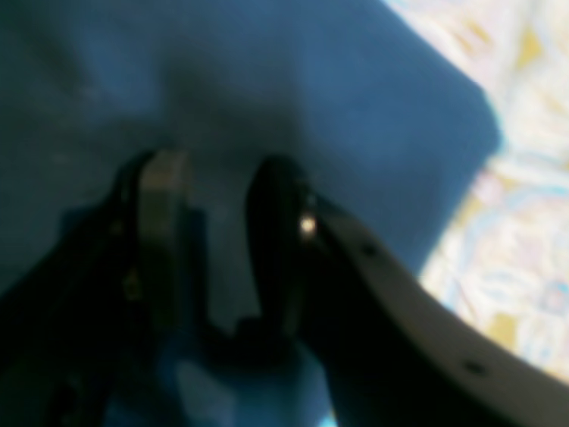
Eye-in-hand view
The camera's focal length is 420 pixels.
Need the farther of the spot at (127, 48) and the spot at (409, 74) from the camera.
Of the spot at (127, 48) and the spot at (409, 74), the one with the larger depth is the spot at (409, 74).
Am I right that the spot at (457, 66) is closer to the camera than the spot at (162, 70), or not? Reply YES or NO.
NO
Let me know the depth of the spot at (4, 98).
Relative to the camera, the spot at (4, 98) sits at a depth of 111 mm.
Looking at this photo, what's the depth of the spot at (317, 151)?
The camera is separated from the spot at (317, 151) by 140 mm.
For this image, determine the depth of the spot at (223, 96).
Looking through the camera, the spot at (223, 96) is about 129 mm away.
